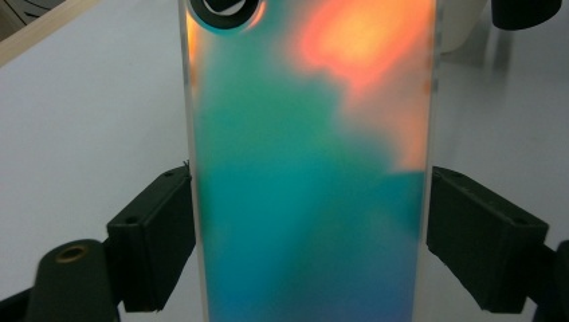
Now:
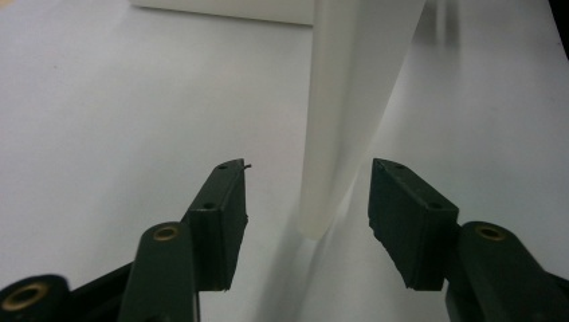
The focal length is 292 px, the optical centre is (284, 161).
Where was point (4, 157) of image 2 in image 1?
[89, 140]
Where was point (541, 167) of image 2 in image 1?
out of view
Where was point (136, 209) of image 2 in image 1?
hidden
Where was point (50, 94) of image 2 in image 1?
[125, 88]
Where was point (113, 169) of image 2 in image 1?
[173, 160]
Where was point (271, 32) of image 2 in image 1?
hidden
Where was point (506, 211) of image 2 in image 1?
hidden
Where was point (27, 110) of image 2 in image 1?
[107, 101]
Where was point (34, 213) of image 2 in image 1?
[110, 190]
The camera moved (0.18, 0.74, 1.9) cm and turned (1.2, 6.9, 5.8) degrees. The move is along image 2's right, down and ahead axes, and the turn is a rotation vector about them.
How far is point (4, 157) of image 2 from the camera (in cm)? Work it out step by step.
Match in image 1: (89, 140)
Lens distortion: small
With the camera's turn undone = (89, 140) rotated by (-1.2, -6.9, -5.8) degrees = (33, 168)
Disparity in x = 33 - 4 = 29 px
Pixels from centre = 33 - 284 = -251 px
Depth = (focal length * move right - pixels from centre * move ahead) / disparity = (292 * 0.18 - (-251) * 1.9) / 29 = (52.56 - (-476.9)) / 29 = 529.46 / 29 = 18.3 cm
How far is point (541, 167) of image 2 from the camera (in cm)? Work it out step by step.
Match in image 1: out of view, so can't triangulate
Depth by eye: about 16.3 cm
